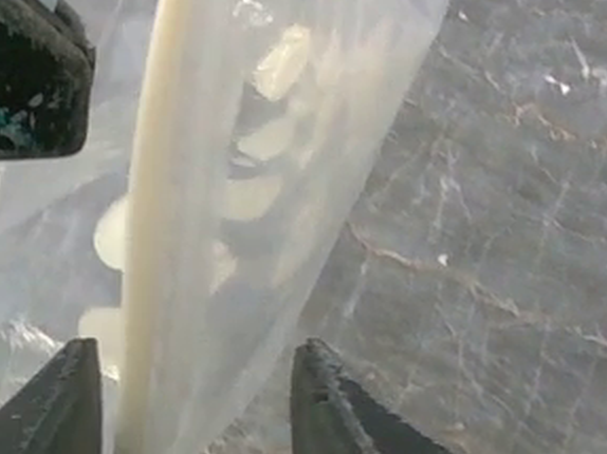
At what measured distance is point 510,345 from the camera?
11.75 inches

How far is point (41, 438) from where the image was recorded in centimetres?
9.7

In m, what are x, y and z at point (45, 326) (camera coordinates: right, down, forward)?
(-0.094, 0.036, 0.324)

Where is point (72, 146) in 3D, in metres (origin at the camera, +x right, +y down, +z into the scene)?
(-0.026, -0.009, 0.102)

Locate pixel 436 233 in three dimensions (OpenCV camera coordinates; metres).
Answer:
(0.044, 0.002, 0.317)

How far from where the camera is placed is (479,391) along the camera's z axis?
0.967 ft

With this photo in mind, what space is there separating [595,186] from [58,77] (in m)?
0.250

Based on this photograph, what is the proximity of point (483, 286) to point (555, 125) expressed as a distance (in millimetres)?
63

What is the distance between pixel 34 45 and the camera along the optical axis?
92 millimetres

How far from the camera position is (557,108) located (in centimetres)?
32.6

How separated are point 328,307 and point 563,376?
77 millimetres

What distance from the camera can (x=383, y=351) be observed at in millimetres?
305

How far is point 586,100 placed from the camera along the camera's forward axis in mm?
326

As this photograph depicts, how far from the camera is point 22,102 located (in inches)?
3.75

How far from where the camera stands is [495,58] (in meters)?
0.337
